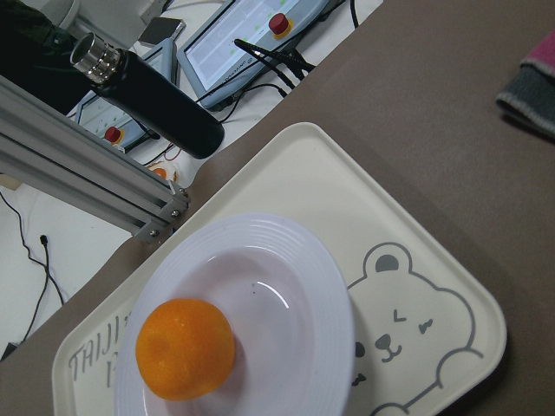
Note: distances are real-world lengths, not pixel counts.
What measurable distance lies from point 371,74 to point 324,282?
21.9 centimetres

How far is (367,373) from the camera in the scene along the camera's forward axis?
267mm

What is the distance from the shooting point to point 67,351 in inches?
17.43

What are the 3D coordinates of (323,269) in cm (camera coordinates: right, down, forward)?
(3.0, 4.2, 26.6)

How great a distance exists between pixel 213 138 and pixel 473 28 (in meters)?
0.393

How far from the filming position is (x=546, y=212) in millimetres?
253

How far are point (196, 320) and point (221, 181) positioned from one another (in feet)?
0.564

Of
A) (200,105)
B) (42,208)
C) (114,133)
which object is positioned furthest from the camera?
(42,208)

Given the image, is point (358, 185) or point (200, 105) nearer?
point (358, 185)

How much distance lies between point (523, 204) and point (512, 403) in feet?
0.402

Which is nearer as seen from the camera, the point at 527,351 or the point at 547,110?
the point at 527,351

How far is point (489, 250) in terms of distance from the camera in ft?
0.859

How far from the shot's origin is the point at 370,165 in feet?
1.111

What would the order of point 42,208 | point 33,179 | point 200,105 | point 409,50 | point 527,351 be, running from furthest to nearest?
point 42,208
point 200,105
point 409,50
point 33,179
point 527,351

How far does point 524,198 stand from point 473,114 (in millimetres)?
80

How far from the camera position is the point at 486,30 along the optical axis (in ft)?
1.087

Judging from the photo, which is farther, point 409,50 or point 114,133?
point 114,133

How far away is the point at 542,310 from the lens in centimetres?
23.3

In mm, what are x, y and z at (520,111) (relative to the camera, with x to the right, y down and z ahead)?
(167, -66, 274)

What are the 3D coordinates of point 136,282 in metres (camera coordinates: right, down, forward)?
(-0.149, 0.080, 0.422)

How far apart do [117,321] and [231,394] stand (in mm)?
182

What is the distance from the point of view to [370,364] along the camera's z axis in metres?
0.268

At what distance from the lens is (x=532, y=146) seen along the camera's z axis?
0.899 ft
